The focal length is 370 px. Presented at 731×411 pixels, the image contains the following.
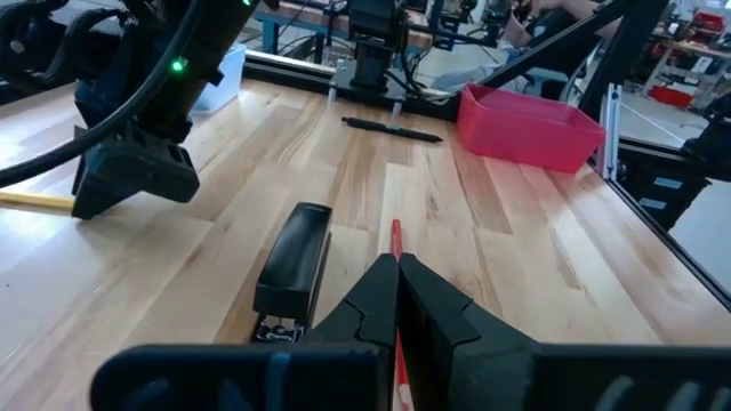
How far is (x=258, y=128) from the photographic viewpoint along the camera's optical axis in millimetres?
460

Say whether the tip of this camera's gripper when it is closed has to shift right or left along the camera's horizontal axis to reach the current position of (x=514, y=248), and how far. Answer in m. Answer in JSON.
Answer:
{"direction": "right", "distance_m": 0.128}

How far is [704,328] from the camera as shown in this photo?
0.302 meters

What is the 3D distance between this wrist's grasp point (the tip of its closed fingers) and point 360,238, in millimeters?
207

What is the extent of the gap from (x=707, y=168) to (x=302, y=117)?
2.228 ft

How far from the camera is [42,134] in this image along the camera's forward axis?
356 mm

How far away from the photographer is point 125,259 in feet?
0.815

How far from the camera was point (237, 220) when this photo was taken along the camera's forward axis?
0.304 metres

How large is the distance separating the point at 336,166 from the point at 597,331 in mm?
287

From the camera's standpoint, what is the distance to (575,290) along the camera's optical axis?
31.1 cm

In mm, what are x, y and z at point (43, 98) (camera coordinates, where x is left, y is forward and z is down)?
(369, 417, -125)

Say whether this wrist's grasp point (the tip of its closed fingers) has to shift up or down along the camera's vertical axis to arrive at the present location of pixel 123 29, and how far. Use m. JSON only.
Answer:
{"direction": "up", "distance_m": 0.131}

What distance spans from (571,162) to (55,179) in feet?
1.934

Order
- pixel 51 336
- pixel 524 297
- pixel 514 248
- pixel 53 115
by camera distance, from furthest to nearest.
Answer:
1. pixel 53 115
2. pixel 514 248
3. pixel 524 297
4. pixel 51 336

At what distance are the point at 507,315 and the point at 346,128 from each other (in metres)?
0.335

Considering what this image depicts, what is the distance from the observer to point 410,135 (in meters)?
0.527

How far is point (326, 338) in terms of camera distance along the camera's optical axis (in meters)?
0.060

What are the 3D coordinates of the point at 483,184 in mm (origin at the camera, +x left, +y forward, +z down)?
(-141, 449, -30)

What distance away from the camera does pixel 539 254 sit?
347 mm

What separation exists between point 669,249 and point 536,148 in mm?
194

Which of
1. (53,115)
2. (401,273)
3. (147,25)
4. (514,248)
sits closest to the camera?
(401,273)

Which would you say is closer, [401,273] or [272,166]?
[401,273]

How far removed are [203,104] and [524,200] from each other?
40.8 centimetres

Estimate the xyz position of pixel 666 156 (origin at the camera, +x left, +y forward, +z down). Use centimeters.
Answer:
(-50.7, 62.1, -8.8)

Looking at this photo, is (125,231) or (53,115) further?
(53,115)

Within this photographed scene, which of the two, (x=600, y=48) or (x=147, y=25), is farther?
(x=600, y=48)

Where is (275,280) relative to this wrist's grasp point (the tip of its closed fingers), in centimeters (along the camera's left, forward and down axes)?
(5.7, 8.0, 1.8)
